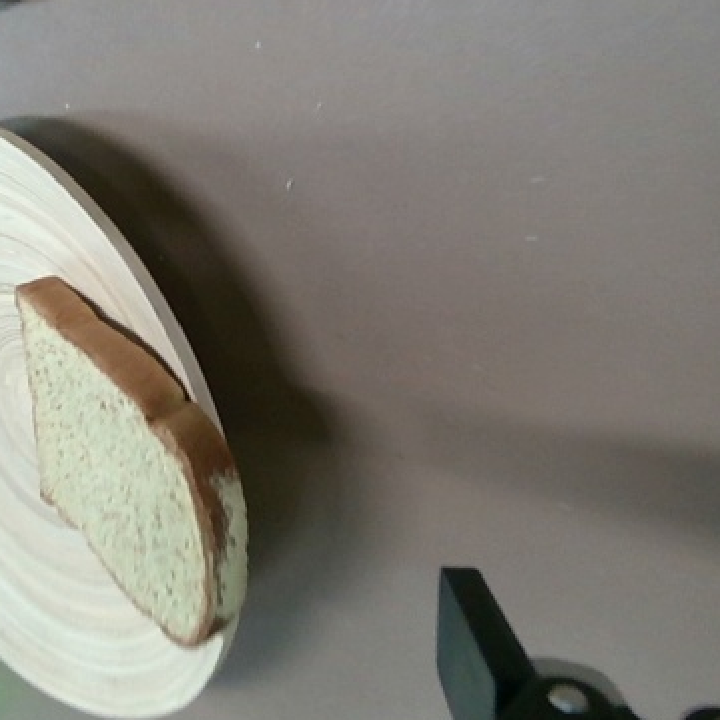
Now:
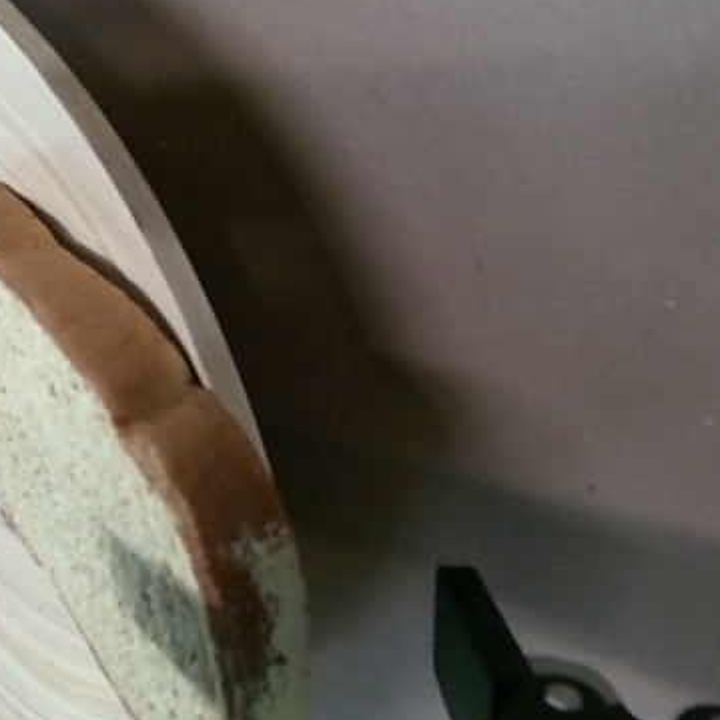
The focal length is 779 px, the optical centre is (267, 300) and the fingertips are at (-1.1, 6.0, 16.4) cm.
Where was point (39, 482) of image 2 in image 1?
[82, 465]
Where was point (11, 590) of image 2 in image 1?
[35, 558]
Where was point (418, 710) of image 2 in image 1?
[314, 611]
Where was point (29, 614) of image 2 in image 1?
[50, 574]
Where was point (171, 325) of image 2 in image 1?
[172, 368]
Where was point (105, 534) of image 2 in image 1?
[133, 486]
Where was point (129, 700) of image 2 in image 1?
[139, 598]
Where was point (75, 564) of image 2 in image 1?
[105, 515]
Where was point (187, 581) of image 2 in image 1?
[185, 499]
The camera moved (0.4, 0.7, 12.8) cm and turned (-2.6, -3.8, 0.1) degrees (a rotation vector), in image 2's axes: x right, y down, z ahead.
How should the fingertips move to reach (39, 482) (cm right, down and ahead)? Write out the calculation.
Match in image 1: (82, 465)
Lens distortion: small
Corrected for the turn = (82, 465) rotated by (2.6, 3.8, -0.1) degrees = (137, 427)
Parallax in x = 137 - 39 = 98 px
Pixels from centre = 137 - 267 = -130 px
Depth = (focal length × move right - pixels from centre × move ahead) / parallax = (779 × 0.4 - (-130) × 12.8) / 98 = (311.6 - (-1664)) / 98 = 1975.6 / 98 = 20.2 cm
Right of the camera = (x - centre x) × depth / focal length = (39 - 267) × 20.2 / 779 = -5.9 cm
Down from the camera = (y - centre y) × depth / focal length = (482 - 300) × 20.2 / 779 = 4.7 cm
From the fingertips = (right, down, depth) - fingertips = (-5.9, 4.7, 20.2) - (-1.1, 6.0, 16.4) = (-4.8, -1.3, 3.8) cm
Would closing now pinch that exact spot? no
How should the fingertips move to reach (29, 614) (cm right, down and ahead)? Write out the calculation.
Match in image 1: (50, 574)
Lens distortion: small
Corrected for the turn = (50, 574) rotated by (2.6, 3.8, -0.1) degrees = (108, 531)
Parallax in y = 531 - 614 = -83 px
Pixels from centre = 531 - 300 = 231 px
Depth = (focal length × move down - pixels from centre × move ahead) / parallax = (779 × 0.7 - 231 × 12.8) / (-83) = (545.3 - 2956.8) / (-83) = -2411.5 / (-83) = 29.1 cm
Right of the camera ≈ -9.0 cm
Down from the camera ≈ 11.9 cm
From the fingertips = (right, down, depth) - fingertips = (-9.0, 11.9, 29.1) - (-1.1, 6.0, 16.4) = (-7.9, 5.9, 12.7) cm
Would closing now pinch that exact spot? no
